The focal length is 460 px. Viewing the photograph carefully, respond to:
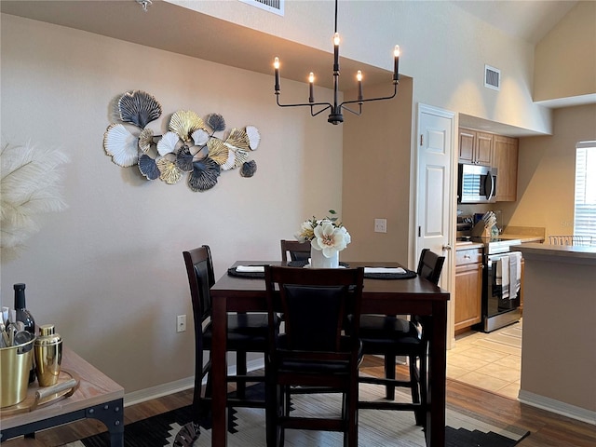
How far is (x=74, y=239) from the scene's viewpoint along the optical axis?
8.52 feet

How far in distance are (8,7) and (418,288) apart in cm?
244

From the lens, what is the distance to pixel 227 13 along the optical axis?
248 cm

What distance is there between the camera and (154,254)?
293 cm

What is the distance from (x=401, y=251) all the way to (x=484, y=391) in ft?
3.80

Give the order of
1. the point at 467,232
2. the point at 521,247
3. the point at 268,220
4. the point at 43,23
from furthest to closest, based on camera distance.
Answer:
the point at 467,232 → the point at 268,220 → the point at 521,247 → the point at 43,23

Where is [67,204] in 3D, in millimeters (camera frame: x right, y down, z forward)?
(-1297, -107, 2562)

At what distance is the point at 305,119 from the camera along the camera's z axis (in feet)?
12.3

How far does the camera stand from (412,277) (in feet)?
8.05

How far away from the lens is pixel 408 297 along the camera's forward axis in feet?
6.85

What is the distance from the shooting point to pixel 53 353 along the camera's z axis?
137 centimetres

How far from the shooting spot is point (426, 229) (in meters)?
3.79

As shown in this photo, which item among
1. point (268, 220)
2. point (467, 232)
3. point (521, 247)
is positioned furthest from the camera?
point (467, 232)

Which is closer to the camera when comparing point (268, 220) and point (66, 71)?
point (66, 71)

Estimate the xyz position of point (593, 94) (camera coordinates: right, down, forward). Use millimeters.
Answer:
(2965, -1293, 4566)

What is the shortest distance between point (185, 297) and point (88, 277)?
668 mm

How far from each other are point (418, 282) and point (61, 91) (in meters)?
2.20

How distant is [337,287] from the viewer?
1949mm

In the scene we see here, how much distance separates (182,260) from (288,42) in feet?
5.14

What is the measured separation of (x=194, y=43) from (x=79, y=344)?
1.92m

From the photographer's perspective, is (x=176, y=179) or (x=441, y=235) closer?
(x=176, y=179)

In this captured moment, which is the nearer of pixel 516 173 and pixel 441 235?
pixel 441 235

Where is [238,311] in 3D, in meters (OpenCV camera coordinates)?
(-0.28, 0.42, 2.15)
